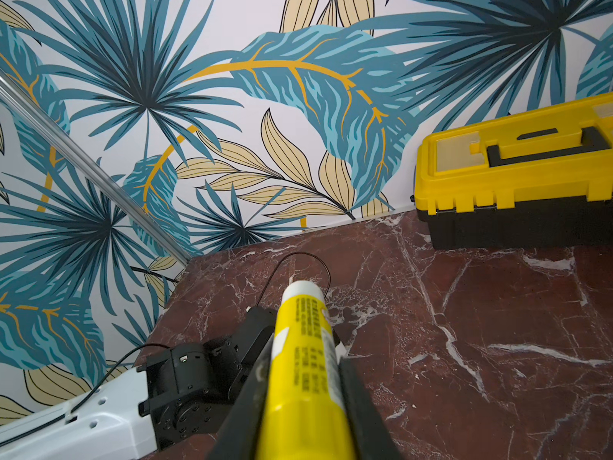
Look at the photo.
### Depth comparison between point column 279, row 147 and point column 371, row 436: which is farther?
point column 279, row 147

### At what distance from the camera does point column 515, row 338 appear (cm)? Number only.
40.6

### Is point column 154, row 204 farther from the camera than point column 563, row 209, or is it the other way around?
point column 154, row 204

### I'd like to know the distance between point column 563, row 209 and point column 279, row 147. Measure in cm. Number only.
54.2

